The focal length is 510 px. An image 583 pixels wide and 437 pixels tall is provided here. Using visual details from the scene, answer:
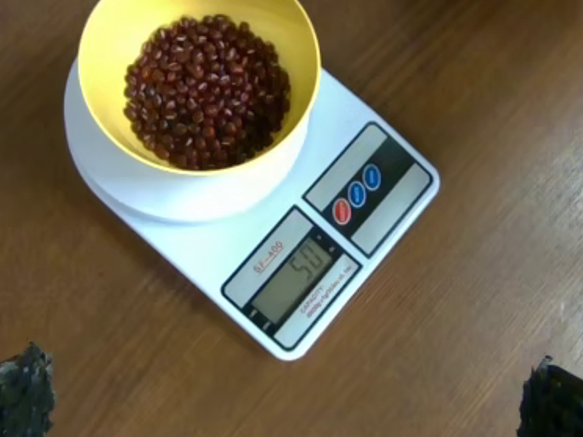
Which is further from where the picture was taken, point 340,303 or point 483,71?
point 483,71

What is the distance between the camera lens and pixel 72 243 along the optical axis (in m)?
0.32

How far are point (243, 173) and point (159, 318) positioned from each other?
0.10 meters

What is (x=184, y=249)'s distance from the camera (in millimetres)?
296

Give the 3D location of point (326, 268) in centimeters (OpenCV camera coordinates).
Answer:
(2.1, 3.0, 30.6)

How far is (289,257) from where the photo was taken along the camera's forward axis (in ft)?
0.99

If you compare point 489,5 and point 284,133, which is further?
point 489,5

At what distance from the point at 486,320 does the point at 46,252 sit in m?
0.28

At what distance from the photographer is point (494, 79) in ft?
1.17

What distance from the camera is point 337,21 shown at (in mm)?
356

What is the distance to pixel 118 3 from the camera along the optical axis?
10.26 inches

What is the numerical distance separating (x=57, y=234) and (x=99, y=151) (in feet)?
0.22

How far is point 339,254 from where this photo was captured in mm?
308

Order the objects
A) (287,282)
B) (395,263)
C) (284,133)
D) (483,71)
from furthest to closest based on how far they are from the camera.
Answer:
1. (483,71)
2. (395,263)
3. (287,282)
4. (284,133)

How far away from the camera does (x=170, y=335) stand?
0.31 m

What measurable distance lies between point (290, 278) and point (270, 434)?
9.4cm

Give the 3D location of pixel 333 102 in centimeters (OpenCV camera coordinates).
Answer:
(2.6, -7.3, 31.9)

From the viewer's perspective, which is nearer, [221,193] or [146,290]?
[221,193]

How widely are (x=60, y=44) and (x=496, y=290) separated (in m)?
0.33

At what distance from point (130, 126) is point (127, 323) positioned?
0.12 metres

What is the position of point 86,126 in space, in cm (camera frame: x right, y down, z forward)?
(-11.7, -5.3, 29.0)

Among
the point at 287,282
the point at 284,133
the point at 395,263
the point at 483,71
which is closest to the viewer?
the point at 284,133

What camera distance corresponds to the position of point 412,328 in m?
0.32
